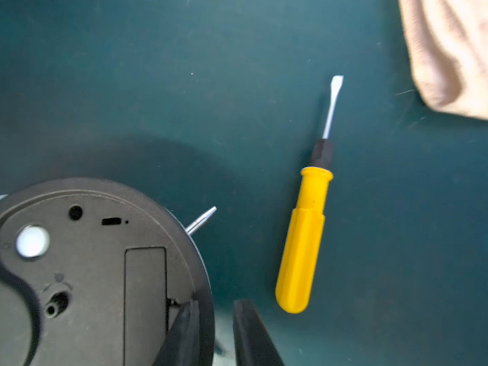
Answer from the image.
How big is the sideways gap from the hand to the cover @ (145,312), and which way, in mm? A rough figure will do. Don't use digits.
left by twenty-six millimetres

